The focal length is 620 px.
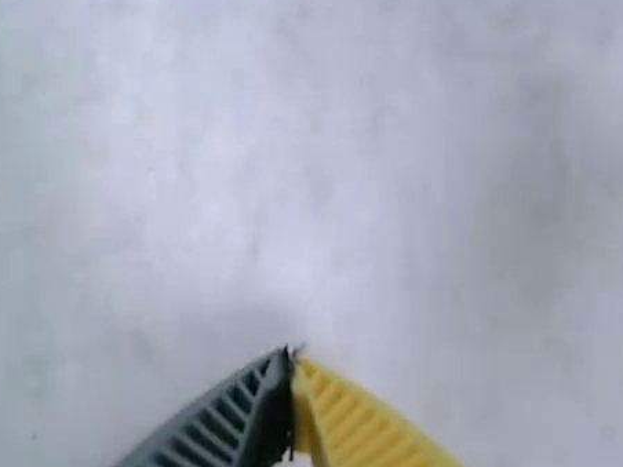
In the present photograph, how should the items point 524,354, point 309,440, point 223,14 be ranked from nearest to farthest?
point 309,440
point 524,354
point 223,14

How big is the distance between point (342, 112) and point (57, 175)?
0.070m

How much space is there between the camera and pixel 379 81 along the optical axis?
153 mm

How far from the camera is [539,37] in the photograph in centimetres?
15.2

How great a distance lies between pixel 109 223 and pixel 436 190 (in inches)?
3.07

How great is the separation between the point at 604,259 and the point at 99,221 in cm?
11.8

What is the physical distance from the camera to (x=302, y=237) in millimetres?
147

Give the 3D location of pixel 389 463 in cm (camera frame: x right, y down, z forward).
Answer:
(1.2, 3.7, 9.7)

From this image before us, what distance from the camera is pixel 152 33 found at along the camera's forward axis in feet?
0.523

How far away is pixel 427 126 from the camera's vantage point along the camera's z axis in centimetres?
15.0

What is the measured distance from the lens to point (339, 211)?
5.80 inches

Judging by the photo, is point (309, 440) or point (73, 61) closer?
point (309, 440)

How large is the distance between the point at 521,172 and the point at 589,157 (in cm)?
1.6

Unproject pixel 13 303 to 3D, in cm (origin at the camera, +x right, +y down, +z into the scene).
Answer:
(-7.0, 1.7, 14.8)

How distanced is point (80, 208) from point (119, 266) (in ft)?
0.056

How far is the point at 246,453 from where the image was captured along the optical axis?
0.323ft

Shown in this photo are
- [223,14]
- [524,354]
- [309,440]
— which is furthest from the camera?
[223,14]

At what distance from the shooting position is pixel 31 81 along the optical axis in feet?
0.522

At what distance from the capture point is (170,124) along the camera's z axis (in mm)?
154

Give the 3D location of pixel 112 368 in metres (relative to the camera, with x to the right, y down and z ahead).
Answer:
(-0.046, 0.031, 0.143)

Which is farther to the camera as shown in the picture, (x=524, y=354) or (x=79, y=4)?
(x=79, y=4)
